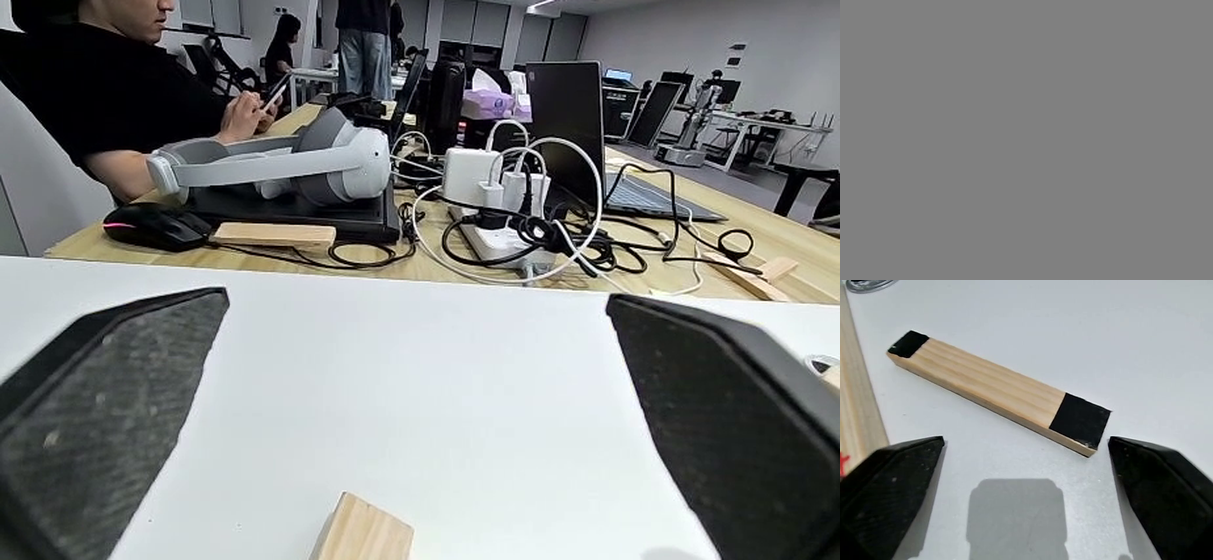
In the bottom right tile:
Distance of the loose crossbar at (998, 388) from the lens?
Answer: The distance from the camera to the loose crossbar at (998, 388) is 10.6 centimeters.
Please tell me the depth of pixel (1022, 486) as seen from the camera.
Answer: From the lens, pixel (1022, 486) is about 9.5 centimeters away.
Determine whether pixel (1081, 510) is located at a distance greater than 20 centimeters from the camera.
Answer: no
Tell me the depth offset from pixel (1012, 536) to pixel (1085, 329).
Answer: How much farther pixel (1085, 329) is than pixel (1012, 536) from the camera: 4.8 centimeters.
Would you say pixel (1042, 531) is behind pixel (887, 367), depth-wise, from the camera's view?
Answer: no
